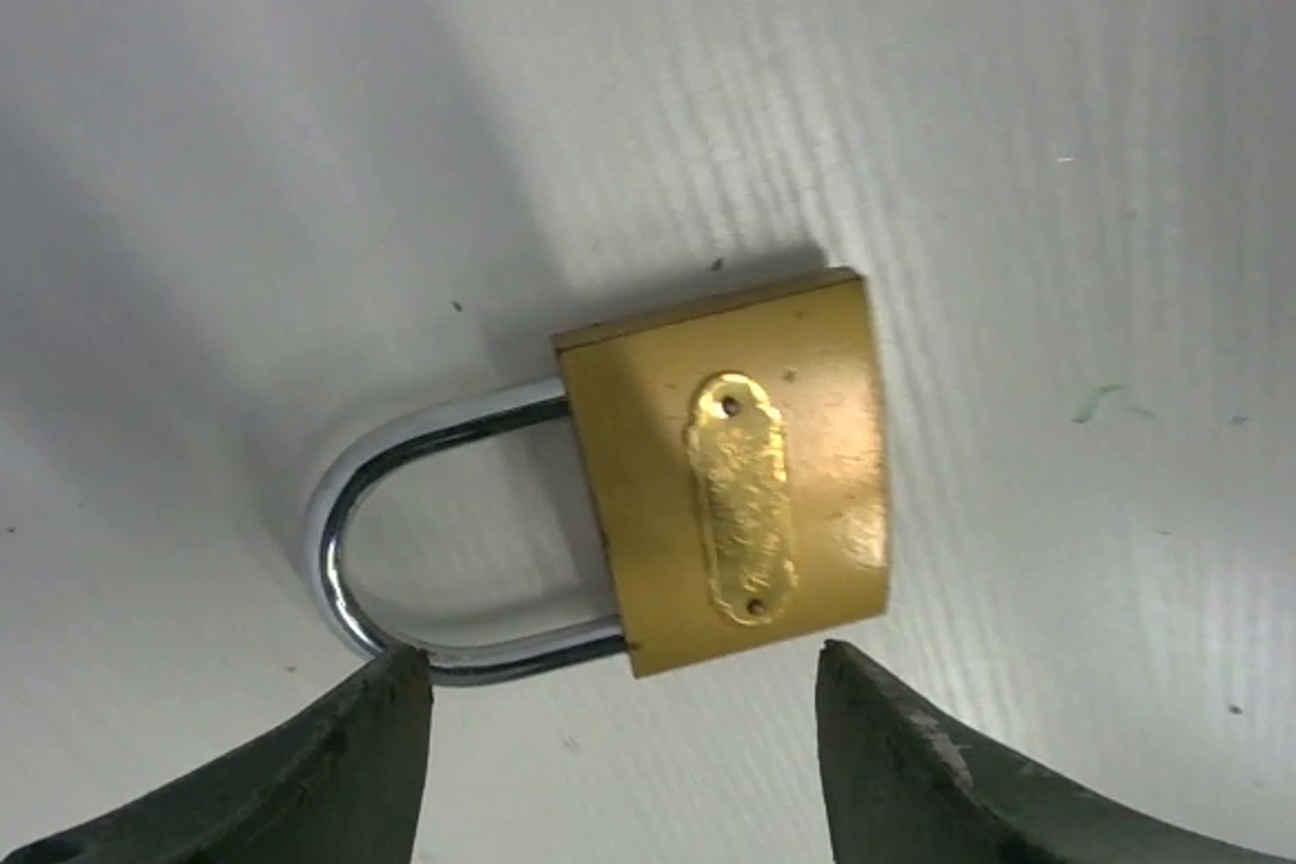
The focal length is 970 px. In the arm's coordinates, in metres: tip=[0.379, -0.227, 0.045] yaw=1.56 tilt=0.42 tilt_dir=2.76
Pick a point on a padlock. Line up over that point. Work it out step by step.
Padlock: pixel (733, 479)
Going straight down, the gripper lands at: (604, 595)
Offset right in the image: about 0.021 m
Offset up in the image: about 0.021 m
Image right, in the arm's axes = (cos(yaw), sin(yaw)) = (cos(1.56), sin(1.56)) = (0.011, 1.000)
Image up, in the arm's axes = (-sin(yaw), cos(yaw)) = (-1.000, 0.011)
Move = offset right * image right + offset up * image up = 0.021 * (0.011, 1.000) + 0.021 * (-1.000, 0.011) = (-0.021, 0.021) m
Target = tip + move = (0.379, -0.227) + (-0.021, 0.021) = (0.358, -0.206) m
Distance to move = sqrt((-0.021)^2 + 0.021^2) = 0.030 m
Already lined up (within 0.02 m)? 0.030 >= 0.02, so no
